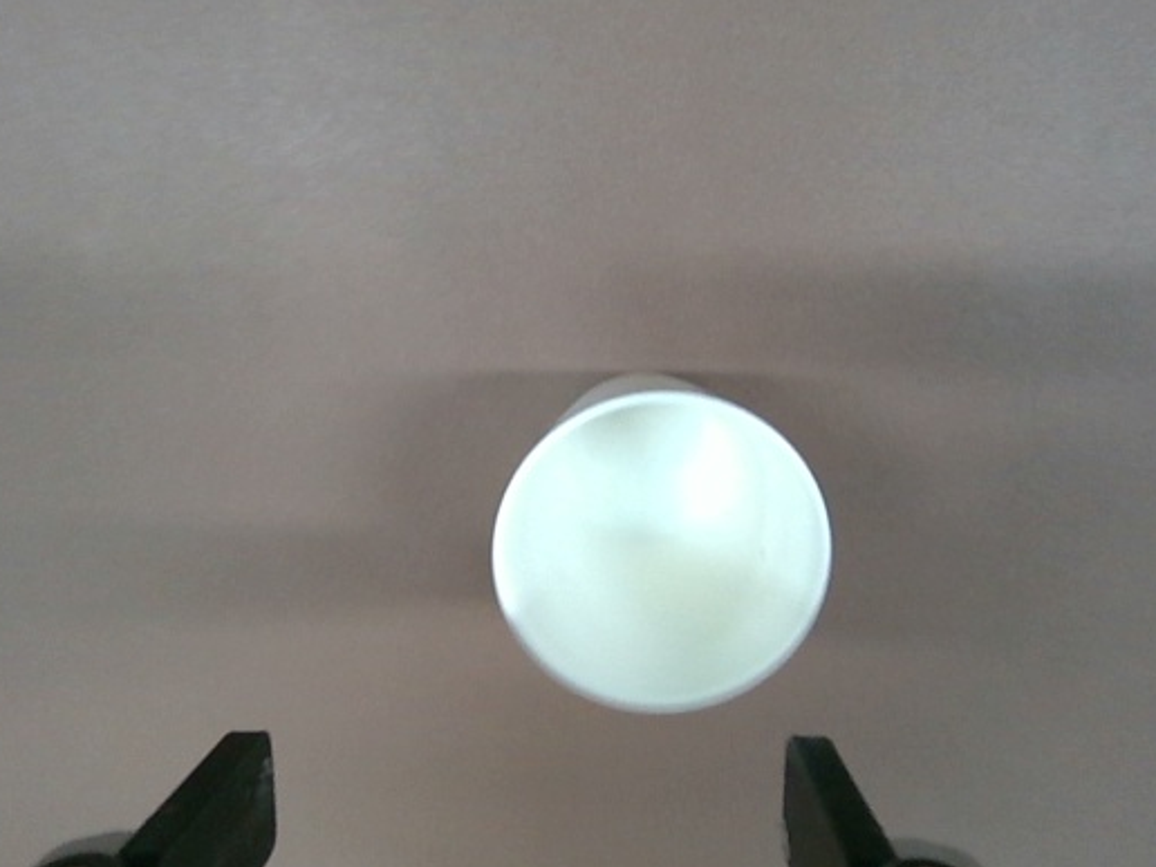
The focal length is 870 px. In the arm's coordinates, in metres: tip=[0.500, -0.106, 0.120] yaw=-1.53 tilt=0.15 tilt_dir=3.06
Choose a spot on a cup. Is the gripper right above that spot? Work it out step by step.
Cup: at (662, 523)
Going straight down, the gripper lands at: (541, 681)
Gap right in the image ≈ 0.034 m
Gap up in the image ≈ 0.012 m
Image right, in the arm's axes = (cos(yaw), sin(yaw)) = (cos(-1.53), sin(-1.53)) = (0.041, -0.999)
Image up, in the arm's axes = (-sin(yaw), cos(yaw)) = (0.999, 0.041)
Move = gap right * image right + gap up * image up = 0.034 * (0.041, -0.999) + 0.012 * (0.999, 0.041) = (0.013, -0.033) m
Goal = tip + move = (0.500, -0.106) + (0.013, -0.033) = (0.513, -0.139) m
Length of the move = sqrt(0.013^2 + (-0.033)^2) = 0.035 m
Lined up (within 0.02 m)? 0.035 >= 0.02, so no
